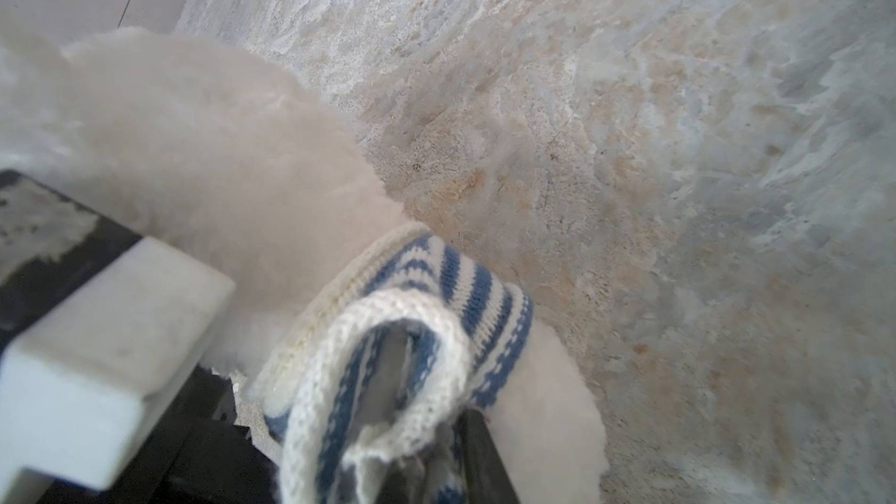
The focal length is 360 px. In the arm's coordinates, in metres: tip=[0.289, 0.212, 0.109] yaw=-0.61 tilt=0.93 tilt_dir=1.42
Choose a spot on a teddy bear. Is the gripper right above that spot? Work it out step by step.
Teddy bear: pixel (210, 159)
Where the gripper would land: (434, 433)
Offset right in the image ~ -0.030 m
Offset up in the image ~ 0.059 m
Image right, in the arm's axes = (cos(yaw), sin(yaw)) = (cos(-0.61), sin(-0.61)) = (0.820, -0.573)
Image up, in the arm's axes = (-sin(yaw), cos(yaw)) = (0.573, 0.820)
Move = offset right * image right + offset up * image up = -0.030 * (0.820, -0.573) + 0.059 * (0.573, 0.820) = (0.009, 0.066) m
Target = tip + move = (0.289, 0.212) + (0.009, 0.066) = (0.298, 0.278) m
Length of the move = sqrt(0.009**2 + 0.066**2) = 0.067 m
Lined up (within 0.02 m)? 0.067 >= 0.02, so no
